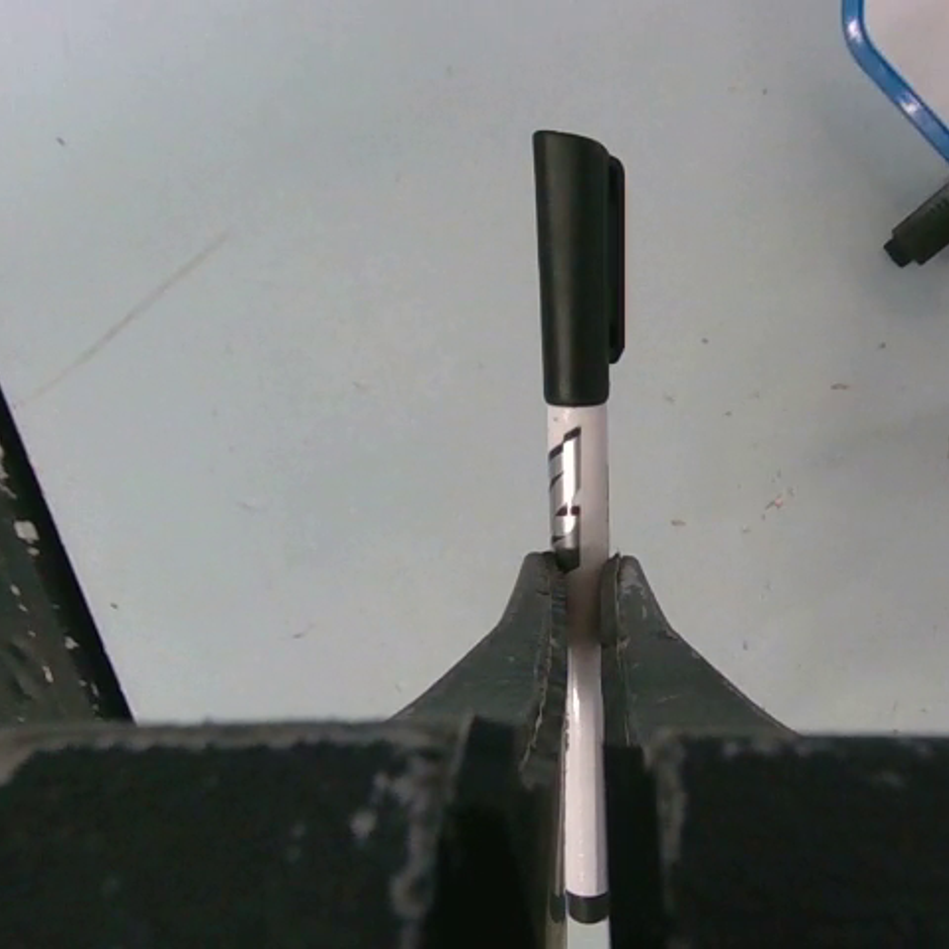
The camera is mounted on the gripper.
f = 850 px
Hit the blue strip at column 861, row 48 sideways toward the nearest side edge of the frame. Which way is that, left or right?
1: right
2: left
1

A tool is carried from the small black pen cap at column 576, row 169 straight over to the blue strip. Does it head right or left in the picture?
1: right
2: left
1

